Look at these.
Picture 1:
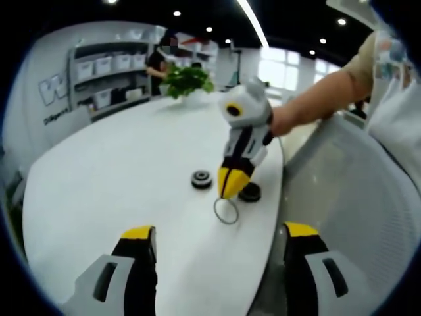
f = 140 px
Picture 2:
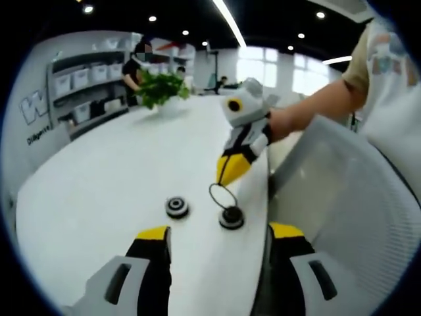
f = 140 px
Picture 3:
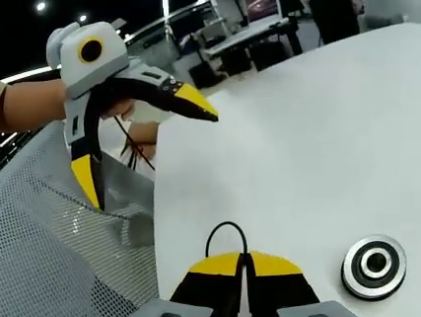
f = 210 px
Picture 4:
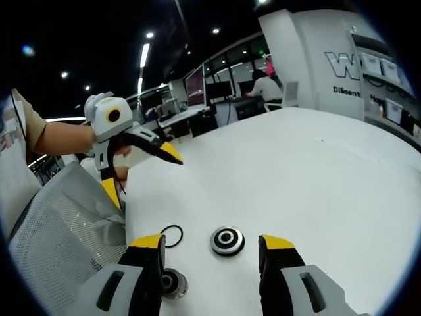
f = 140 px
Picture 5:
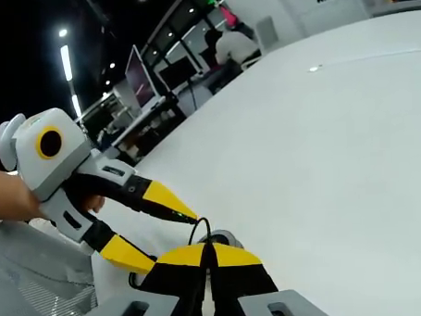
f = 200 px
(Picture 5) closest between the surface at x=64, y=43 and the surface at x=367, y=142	surface at x=367, y=142
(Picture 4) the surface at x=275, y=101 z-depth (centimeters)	168
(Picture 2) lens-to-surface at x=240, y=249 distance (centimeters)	18
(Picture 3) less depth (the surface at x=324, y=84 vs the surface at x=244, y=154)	surface at x=244, y=154
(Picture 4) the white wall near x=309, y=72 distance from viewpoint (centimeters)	133
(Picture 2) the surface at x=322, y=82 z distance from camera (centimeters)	331
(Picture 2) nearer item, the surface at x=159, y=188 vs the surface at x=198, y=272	surface at x=198, y=272
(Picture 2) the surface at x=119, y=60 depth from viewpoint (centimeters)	166
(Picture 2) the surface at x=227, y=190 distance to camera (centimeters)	29
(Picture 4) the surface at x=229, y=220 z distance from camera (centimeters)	20
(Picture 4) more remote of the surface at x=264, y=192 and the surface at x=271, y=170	surface at x=271, y=170
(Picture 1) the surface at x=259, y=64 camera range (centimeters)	390
